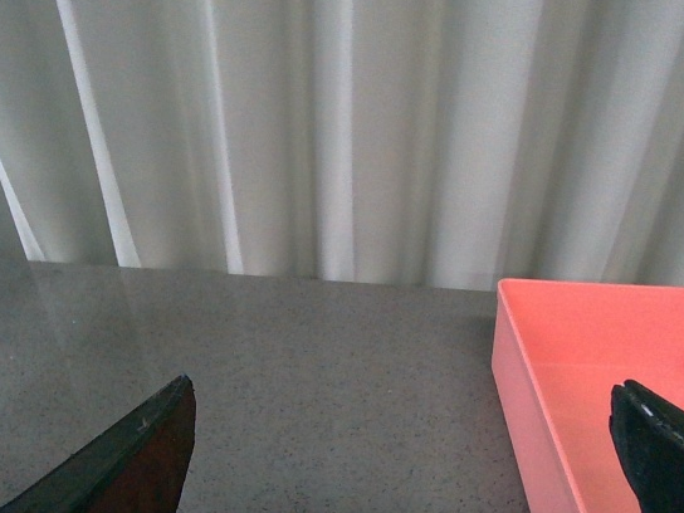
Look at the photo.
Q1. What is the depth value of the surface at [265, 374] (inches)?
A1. 21.2 inches

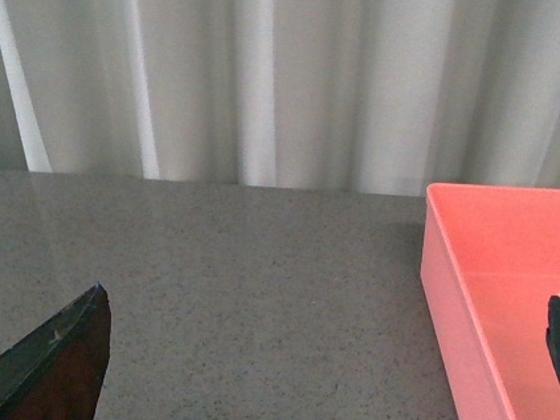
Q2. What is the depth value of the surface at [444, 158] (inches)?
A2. 28.0 inches

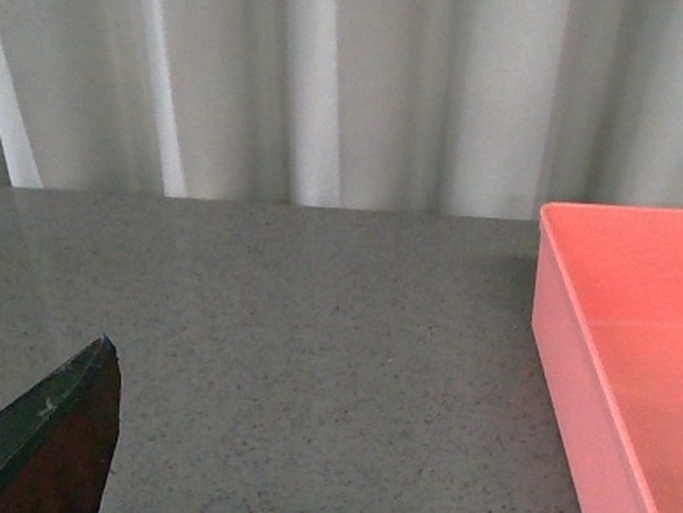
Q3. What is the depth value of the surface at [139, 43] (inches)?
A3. 25.9 inches

